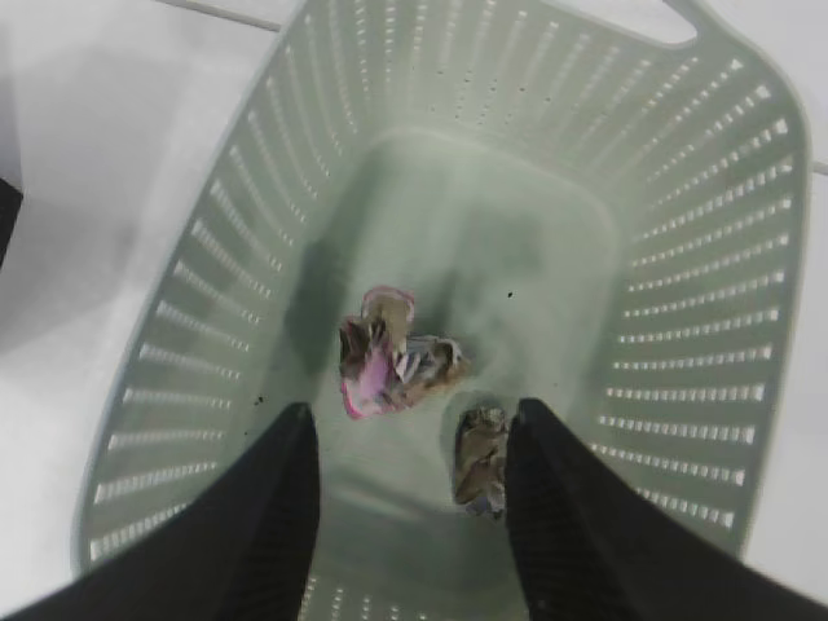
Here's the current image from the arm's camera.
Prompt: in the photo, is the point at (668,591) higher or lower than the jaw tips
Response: Lower.

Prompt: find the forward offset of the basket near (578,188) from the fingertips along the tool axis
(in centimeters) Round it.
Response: 15 cm.

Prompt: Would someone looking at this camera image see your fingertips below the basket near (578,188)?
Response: Yes.

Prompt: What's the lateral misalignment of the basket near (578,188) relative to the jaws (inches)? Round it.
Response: 3 in right.

